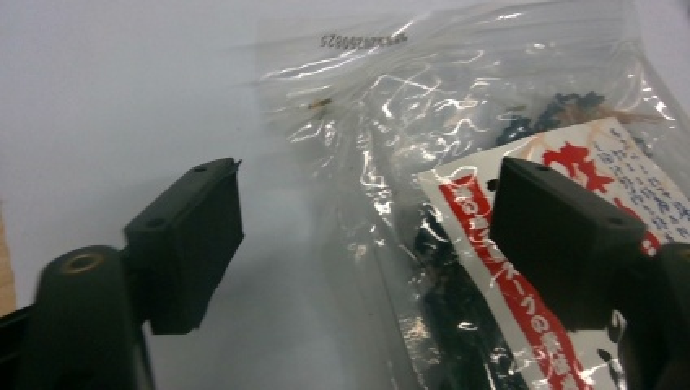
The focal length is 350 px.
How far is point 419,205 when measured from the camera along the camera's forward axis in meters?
0.13

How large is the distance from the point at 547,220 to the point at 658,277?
0.02 m

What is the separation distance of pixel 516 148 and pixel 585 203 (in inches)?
2.15

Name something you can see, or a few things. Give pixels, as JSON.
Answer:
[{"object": "clear bag", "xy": [456, 195]}]

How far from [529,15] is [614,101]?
0.06 meters

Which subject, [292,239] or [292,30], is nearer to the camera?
[292,239]

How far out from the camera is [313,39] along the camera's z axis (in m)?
0.15

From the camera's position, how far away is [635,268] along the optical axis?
0.07 metres

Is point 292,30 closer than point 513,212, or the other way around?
point 513,212

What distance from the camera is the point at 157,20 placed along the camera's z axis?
13.8cm

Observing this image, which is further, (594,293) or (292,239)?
(292,239)

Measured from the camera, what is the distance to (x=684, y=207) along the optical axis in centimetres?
13.2

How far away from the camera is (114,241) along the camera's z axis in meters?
0.11

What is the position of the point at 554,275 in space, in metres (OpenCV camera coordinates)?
(0.050, 0.019, 0.083)

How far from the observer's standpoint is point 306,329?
114 mm

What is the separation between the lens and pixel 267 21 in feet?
0.48

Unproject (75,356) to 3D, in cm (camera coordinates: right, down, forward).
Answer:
(-3.8, 2.3, 4.9)

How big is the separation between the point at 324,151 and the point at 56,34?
106 mm
